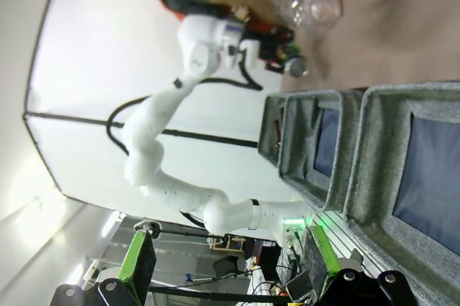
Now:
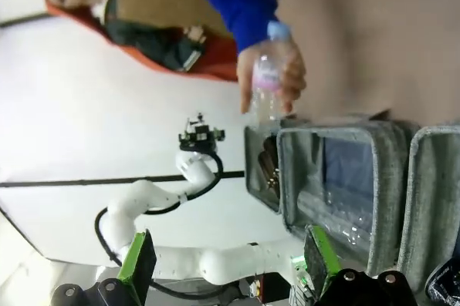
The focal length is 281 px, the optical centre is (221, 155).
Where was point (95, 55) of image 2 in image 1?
[149, 16]
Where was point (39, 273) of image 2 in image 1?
[52, 208]
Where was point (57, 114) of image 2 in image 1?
[106, 61]
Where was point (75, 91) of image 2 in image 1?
[126, 44]
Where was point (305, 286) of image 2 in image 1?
[291, 248]
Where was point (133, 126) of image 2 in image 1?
[171, 84]
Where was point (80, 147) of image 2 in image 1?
[121, 93]
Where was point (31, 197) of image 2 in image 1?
[65, 131]
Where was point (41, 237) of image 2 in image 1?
[64, 171]
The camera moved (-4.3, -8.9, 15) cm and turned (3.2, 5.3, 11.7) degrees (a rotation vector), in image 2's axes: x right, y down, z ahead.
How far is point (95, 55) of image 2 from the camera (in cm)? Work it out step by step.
Same point in image 1: (149, 16)
Lens distortion: too large to triangulate
Depth by eye: about 117.2 cm
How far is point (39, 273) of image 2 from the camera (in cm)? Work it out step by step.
Same point in image 1: (52, 208)
Lens distortion: too large to triangulate
Depth by eye: about 204.0 cm
